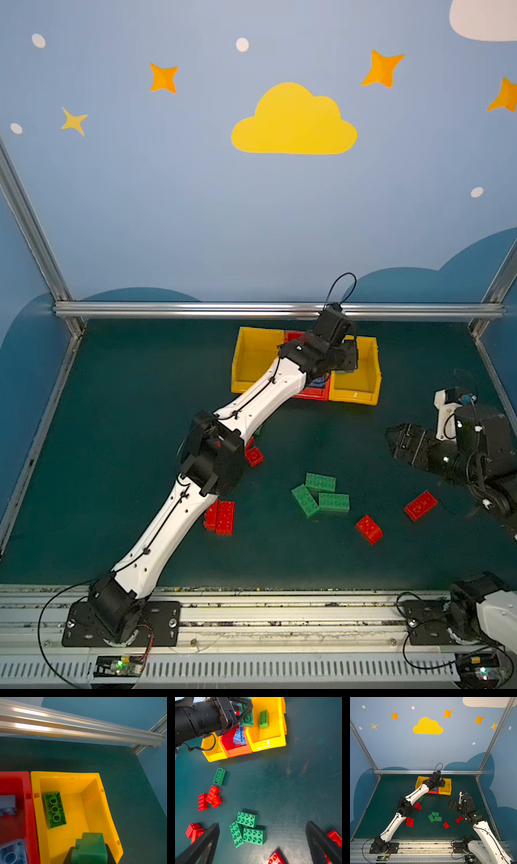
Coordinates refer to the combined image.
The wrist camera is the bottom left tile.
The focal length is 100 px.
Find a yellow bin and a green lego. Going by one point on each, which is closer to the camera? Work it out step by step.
Yellow bin: at (69, 776), depth ≈ 16.9 cm
Green lego: at (90, 847), depth ≈ 7.0 cm
Depths: 7.0 < 16.9
Answer: green lego
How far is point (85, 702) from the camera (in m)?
0.237
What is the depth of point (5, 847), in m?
0.129
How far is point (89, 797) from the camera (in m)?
0.213
